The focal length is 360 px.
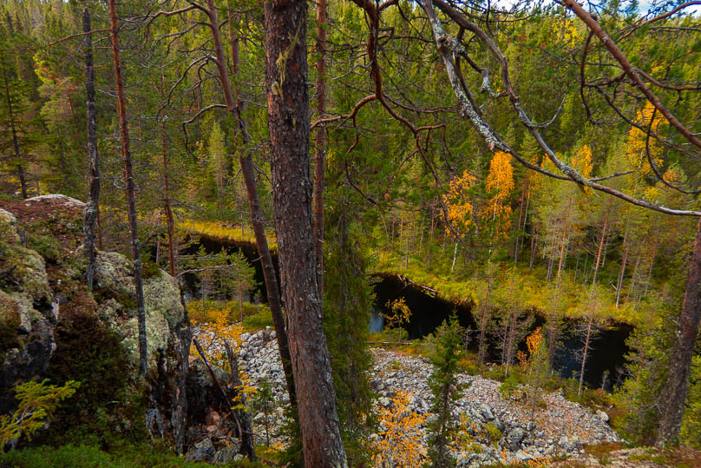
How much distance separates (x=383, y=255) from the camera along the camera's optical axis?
33169mm

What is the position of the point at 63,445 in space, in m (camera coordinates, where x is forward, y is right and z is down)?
(5.07, -3.39, 2.56)

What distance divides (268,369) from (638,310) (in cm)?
2541

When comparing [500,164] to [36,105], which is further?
[36,105]

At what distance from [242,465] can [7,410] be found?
9.85ft

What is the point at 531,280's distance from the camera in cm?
2894

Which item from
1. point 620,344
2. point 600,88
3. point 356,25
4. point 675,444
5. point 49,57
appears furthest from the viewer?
point 620,344

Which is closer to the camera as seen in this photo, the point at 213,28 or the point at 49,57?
the point at 213,28

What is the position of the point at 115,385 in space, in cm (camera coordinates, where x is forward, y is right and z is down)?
(643, -359, 236)

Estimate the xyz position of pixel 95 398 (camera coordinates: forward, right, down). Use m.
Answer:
(6.07, -3.65, 2.40)

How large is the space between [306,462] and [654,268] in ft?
115

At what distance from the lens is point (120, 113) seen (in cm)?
839

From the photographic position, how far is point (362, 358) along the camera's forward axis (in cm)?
881

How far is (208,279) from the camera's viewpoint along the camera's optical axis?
2580 centimetres

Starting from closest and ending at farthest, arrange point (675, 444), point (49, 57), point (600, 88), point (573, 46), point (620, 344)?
point (600, 88)
point (573, 46)
point (675, 444)
point (49, 57)
point (620, 344)

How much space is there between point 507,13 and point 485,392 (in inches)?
797

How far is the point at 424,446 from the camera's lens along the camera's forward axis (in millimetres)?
15068

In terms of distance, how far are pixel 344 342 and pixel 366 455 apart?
2.70 metres

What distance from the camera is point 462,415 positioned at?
1687 cm

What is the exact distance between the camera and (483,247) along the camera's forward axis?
3.72 meters

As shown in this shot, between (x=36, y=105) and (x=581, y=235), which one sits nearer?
(x=581, y=235)

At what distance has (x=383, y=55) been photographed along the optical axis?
4471mm

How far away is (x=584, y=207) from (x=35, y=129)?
37494 millimetres
